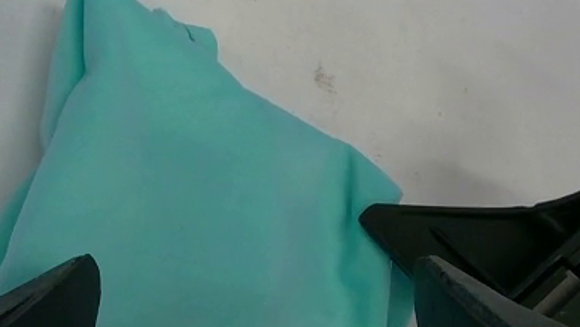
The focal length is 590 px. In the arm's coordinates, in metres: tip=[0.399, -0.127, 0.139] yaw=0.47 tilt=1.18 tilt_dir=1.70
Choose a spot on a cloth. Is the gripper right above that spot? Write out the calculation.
Cloth: at (252, 317)
Spot straight below the gripper: (120, 277)
Error right in the picture ≈ 0.063 m
Error up in the picture ≈ -0.015 m
Picture right, in the arm's axes = (cos(yaw), sin(yaw)) = (cos(0.47), sin(0.47)) = (0.892, 0.453)
Picture up, in the arm's axes = (-sin(yaw), cos(yaw)) = (-0.453, 0.892)
Move = error right · picture right + error up · picture up = 0.063 · (0.892, 0.453) + (-0.015) · (-0.453, 0.892) = (0.063, 0.015) m
Target = tip + move = (0.399, -0.127) + (0.063, 0.015) = (0.462, -0.112) m
Length of the move = √(0.063² + 0.015²) = 0.065 m
Lined up (within 0.02 m)? 0.065 ≥ 0.02, so no
